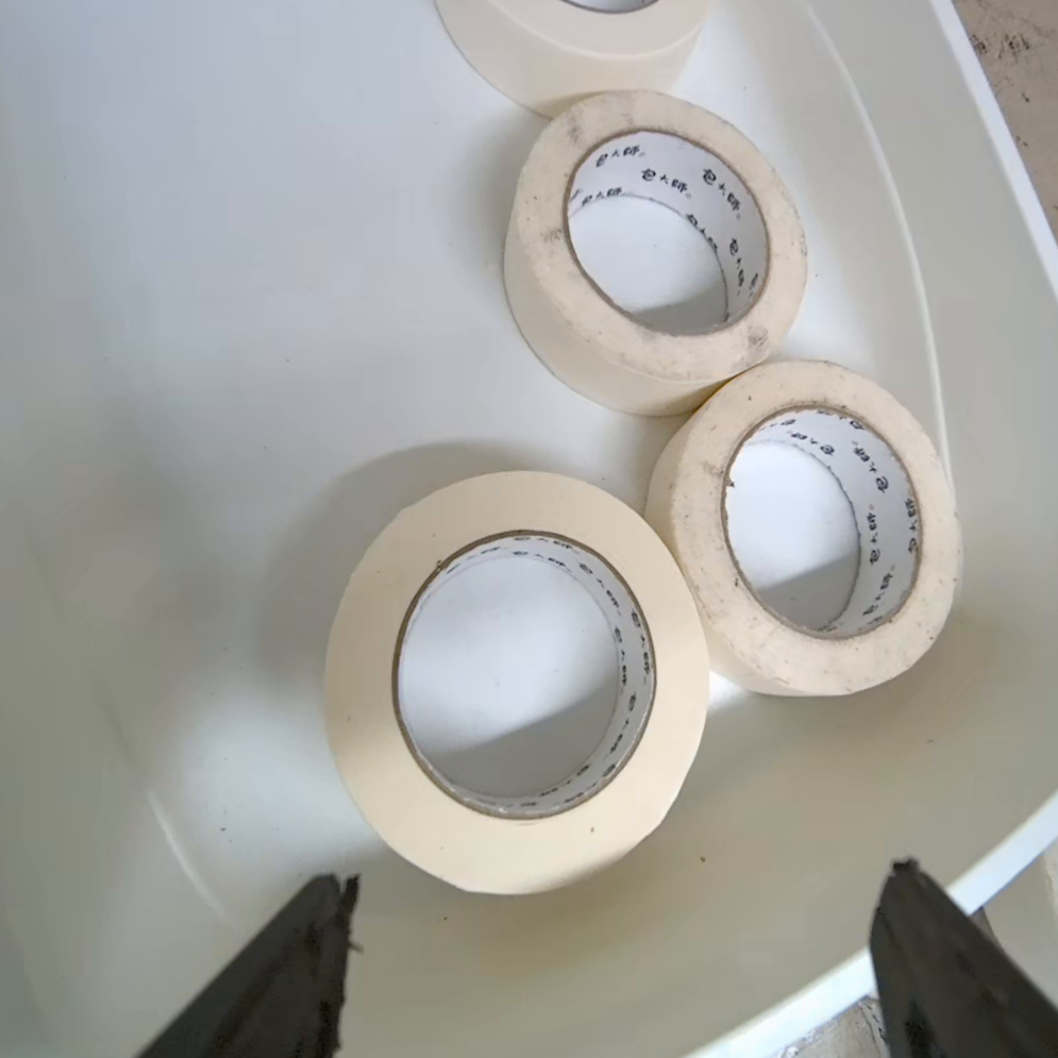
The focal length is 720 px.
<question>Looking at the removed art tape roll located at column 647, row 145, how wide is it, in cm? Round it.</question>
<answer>About 12 cm across.</answer>
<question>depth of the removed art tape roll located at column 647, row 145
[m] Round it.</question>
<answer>0.28 m, roughly.</answer>
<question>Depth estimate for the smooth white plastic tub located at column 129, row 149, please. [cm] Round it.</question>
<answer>25 cm or so.</answer>
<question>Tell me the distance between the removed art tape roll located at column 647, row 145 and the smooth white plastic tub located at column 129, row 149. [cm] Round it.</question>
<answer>The distance is about 18 cm.</answer>
